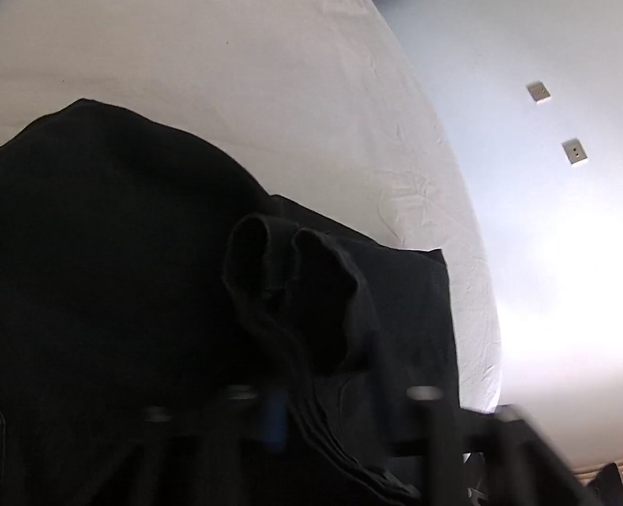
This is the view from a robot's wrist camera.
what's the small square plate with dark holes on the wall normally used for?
plugging in electrical devices
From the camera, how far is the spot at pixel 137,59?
123 mm
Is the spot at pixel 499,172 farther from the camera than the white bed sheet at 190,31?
yes
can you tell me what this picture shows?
dark, crumpled fabric, maybe clothing, lies on a white cloth-covered surface next to a pale wall with two small square plates, with blurry dark gripper parts along the bottom.
